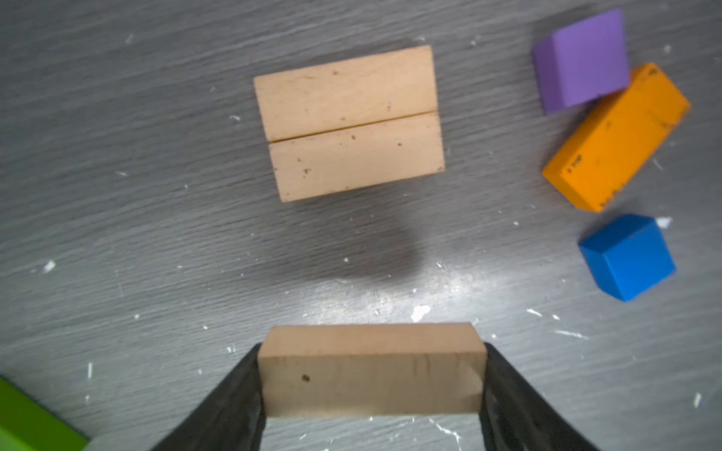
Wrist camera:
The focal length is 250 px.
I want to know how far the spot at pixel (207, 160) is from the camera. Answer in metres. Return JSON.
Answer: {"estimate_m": 0.122}
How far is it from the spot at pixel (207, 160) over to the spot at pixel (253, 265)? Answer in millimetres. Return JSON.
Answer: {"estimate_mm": 54}
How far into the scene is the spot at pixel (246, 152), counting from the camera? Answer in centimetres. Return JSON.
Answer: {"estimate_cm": 12.2}
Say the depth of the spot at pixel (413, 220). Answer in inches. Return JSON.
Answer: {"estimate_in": 5.1}
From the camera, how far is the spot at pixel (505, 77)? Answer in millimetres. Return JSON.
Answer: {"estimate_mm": 120}
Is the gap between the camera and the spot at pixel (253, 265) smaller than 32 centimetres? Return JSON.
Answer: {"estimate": true}
